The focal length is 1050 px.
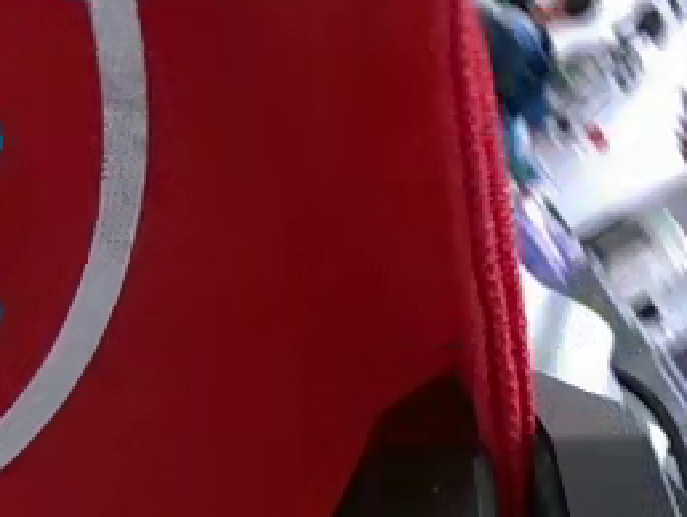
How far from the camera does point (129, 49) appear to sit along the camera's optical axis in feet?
0.370

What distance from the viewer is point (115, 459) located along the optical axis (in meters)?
0.122

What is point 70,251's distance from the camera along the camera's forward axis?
0.387ft

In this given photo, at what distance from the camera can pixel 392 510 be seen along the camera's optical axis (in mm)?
68

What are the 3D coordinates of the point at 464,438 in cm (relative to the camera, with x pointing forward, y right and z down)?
(7.4, 0.9, 1.3)

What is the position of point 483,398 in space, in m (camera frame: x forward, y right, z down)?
(0.076, 0.010, 0.010)

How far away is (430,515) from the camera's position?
6.8cm

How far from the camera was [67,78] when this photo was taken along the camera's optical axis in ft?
0.379

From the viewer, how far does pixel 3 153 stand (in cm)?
11.8

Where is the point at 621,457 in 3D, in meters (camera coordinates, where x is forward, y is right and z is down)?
(0.073, 0.020, 0.014)

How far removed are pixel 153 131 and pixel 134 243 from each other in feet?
0.041

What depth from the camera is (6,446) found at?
128 mm

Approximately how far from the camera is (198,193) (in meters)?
0.111
